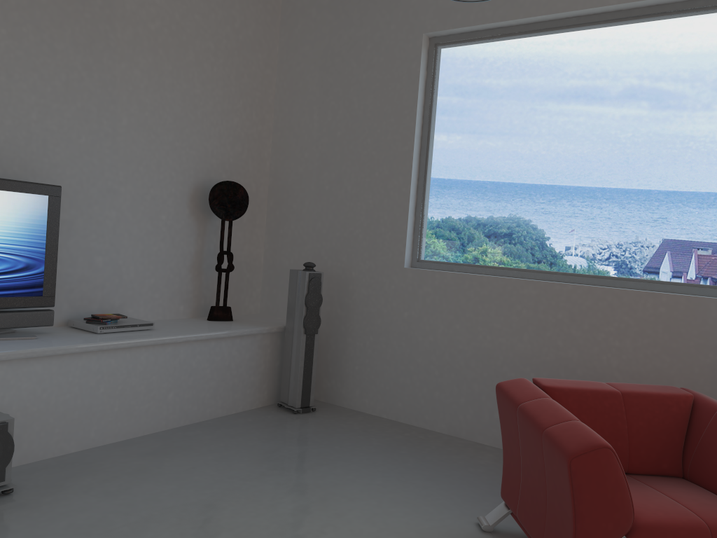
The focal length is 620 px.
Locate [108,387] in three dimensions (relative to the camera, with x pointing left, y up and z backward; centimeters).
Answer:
(154, -72, -381)

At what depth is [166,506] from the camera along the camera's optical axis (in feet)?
9.99

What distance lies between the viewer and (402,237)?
484 cm

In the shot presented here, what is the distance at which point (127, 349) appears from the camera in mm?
3900

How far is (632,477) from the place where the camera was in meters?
2.92

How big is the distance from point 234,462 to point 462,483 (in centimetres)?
135

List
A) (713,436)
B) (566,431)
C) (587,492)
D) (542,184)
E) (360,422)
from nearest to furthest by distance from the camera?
(587,492), (566,431), (713,436), (542,184), (360,422)

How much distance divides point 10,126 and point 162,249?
1.36m

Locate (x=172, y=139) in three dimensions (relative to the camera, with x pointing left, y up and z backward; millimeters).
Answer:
(1425, 990, -4760)

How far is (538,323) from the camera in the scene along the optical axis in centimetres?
422

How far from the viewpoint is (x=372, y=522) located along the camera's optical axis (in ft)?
9.98

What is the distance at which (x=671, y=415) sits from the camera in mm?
3032

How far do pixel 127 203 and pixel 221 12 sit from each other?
1789mm

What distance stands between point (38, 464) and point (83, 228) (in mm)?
1574

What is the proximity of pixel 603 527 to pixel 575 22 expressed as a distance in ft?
10.8

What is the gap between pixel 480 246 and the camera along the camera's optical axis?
15.1 feet

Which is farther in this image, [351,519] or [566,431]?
[351,519]

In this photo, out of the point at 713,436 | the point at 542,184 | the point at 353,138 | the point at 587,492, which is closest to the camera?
the point at 587,492

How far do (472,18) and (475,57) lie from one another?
0.89 ft

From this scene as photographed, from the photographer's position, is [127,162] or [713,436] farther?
[127,162]

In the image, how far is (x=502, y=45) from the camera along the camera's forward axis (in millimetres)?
4530

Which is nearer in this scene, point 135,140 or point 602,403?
point 602,403

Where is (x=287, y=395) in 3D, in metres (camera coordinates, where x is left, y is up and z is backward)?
(0.56, -1.00, -4.93)
